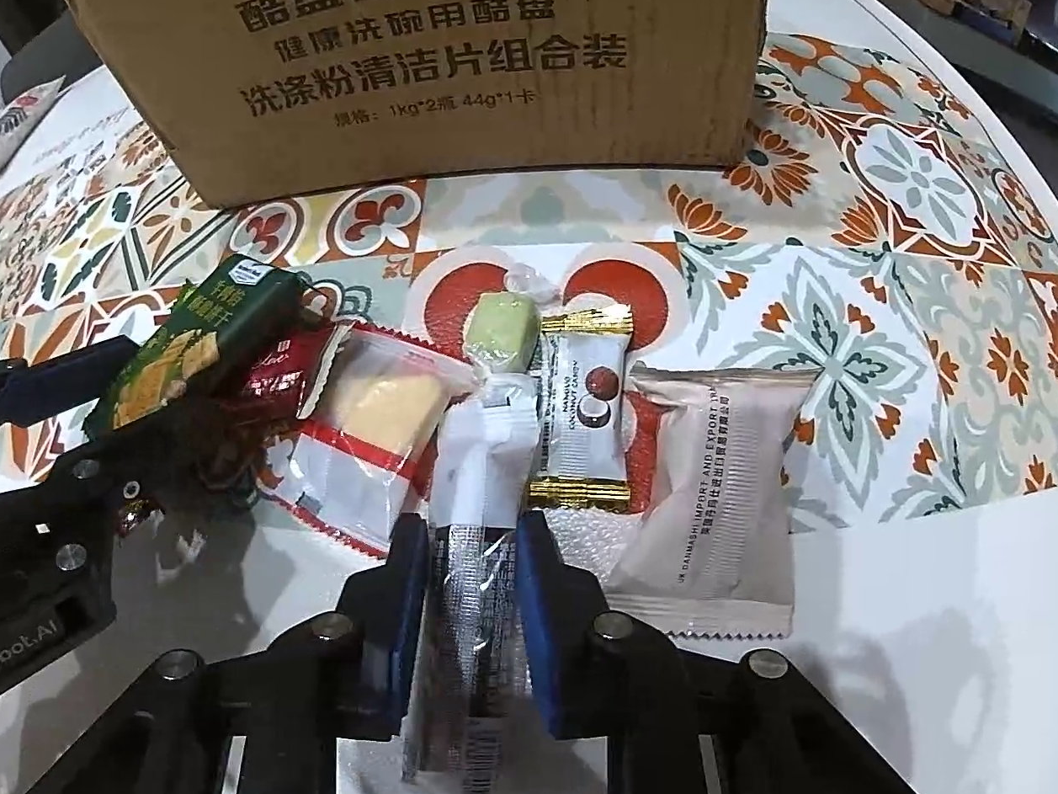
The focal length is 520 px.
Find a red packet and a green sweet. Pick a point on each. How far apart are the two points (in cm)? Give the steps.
Red packet: pixel (286, 373), depth ~ 14.4 cm
Green sweet: pixel (502, 335), depth ~ 14.6 cm
Offset across the image ~ 6.3 cm
Depth offset = 14.6 - 14.4 = 0.2 cm
Distance = sqrt(offset across the image**2 + depth offset**2) = sqrt(6.3**2 + 0.2**2) = 6.3 cm
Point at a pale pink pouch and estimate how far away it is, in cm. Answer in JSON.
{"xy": [720, 482], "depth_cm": 10.2}
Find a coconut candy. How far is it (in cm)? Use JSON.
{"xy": [585, 415], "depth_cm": 13.0}
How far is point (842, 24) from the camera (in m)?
0.23
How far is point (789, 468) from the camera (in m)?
0.12
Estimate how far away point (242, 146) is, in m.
0.18
